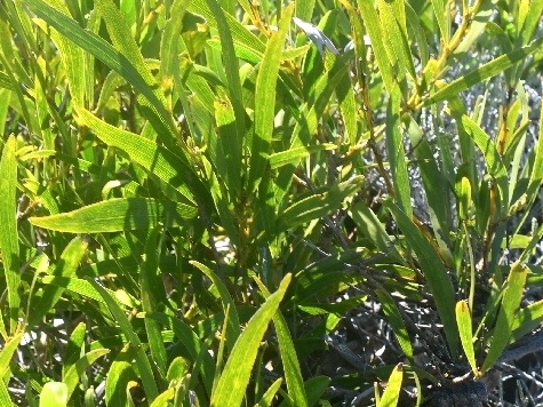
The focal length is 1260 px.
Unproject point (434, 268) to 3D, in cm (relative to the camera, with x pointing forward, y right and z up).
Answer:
(122, 16, -6)

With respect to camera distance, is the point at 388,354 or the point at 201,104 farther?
the point at 388,354

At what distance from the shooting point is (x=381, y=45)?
1.12 metres

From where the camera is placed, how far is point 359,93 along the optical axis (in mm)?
1235

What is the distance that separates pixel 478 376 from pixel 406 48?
337mm

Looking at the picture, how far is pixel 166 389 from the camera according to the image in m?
1.11

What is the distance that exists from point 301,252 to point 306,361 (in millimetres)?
176

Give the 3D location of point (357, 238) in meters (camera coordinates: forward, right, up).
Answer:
(1.41, 0.10, -0.04)

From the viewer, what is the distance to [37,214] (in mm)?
1388

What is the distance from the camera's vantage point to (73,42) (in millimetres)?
1072

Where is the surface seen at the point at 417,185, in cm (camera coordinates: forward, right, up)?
(156, 18, 2)

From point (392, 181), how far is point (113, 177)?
0.98ft

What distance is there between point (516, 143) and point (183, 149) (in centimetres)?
38

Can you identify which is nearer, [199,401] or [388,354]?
[199,401]

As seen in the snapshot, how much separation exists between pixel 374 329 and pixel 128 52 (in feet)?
1.76

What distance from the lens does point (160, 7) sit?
1.34 meters

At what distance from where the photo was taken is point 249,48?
121cm

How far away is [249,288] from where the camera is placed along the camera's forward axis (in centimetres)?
128

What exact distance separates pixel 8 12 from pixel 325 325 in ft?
1.51

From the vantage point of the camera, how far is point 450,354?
1349mm
